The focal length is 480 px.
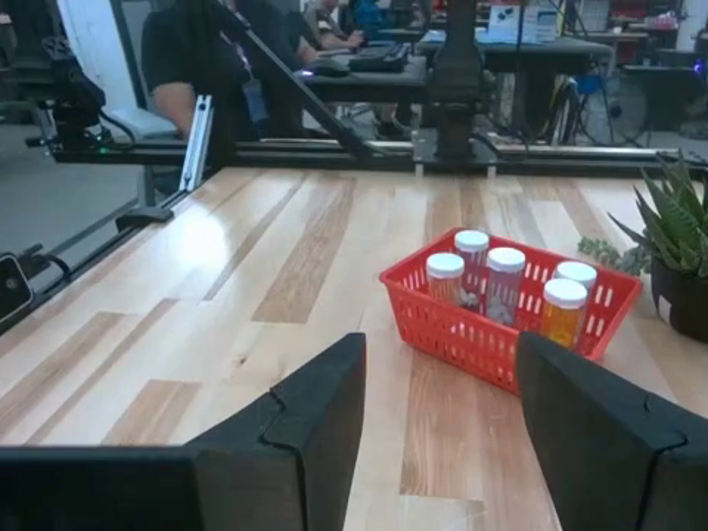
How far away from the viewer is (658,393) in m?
0.30

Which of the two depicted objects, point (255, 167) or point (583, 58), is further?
point (583, 58)

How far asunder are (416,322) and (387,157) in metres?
0.45

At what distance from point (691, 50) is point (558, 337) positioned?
14.085ft

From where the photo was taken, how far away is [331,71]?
3.972ft

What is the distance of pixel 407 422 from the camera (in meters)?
0.29

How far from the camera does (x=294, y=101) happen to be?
743mm

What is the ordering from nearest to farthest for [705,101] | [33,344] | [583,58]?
[33,344]
[583,58]
[705,101]

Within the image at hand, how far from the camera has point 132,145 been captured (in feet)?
2.69

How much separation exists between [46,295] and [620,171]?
728 millimetres

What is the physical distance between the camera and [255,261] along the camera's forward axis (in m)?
0.49

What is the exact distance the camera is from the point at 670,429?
5.9 centimetres

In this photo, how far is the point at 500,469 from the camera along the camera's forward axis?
0.26 m

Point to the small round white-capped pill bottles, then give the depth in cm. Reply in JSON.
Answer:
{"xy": [505, 273], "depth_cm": 33.8}

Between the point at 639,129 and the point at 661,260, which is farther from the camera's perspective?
the point at 639,129

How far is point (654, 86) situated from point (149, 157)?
3.61 metres

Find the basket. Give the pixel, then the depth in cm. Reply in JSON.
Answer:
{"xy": [469, 347], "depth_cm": 31.0}

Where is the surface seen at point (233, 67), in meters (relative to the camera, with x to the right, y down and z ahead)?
(-0.175, -0.293, 0.724)

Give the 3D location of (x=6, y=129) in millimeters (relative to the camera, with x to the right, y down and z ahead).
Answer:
(-2724, -1075, 4018)
